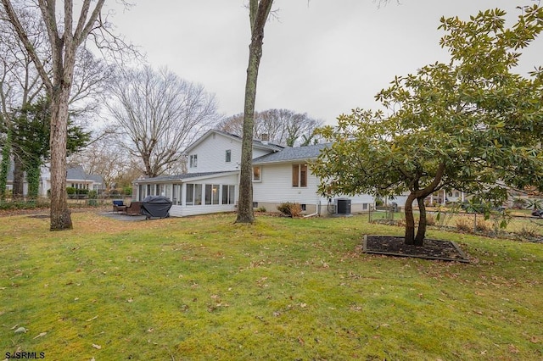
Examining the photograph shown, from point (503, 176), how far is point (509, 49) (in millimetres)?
2936

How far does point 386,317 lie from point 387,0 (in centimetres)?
1054

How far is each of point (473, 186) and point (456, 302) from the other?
4583mm

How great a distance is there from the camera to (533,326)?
324cm

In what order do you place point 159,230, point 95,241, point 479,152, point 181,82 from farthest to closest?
point 181,82, point 159,230, point 95,241, point 479,152

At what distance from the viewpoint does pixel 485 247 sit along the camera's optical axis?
7.80 m

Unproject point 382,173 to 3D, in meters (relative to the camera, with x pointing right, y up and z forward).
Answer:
(3.00, 0.20, 7.22)

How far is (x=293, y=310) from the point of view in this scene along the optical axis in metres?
3.52

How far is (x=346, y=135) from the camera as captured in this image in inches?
296

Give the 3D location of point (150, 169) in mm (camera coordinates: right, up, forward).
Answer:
(-12984, 1230, 28641)

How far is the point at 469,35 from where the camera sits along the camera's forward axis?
6.09 meters

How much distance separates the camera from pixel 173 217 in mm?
16109

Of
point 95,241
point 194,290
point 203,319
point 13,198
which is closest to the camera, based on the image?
point 203,319

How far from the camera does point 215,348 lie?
270 centimetres

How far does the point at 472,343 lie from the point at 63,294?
17.8 feet

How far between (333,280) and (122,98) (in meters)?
27.7

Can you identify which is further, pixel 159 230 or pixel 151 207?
pixel 151 207

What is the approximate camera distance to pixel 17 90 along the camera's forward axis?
21500mm

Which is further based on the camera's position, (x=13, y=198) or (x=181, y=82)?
(x=181, y=82)

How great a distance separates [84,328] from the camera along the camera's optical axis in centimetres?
309

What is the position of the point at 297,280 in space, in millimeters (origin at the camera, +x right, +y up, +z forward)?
(454, -1763, 4676)

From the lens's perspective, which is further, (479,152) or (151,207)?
(151,207)

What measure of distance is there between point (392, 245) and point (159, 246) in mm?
6406
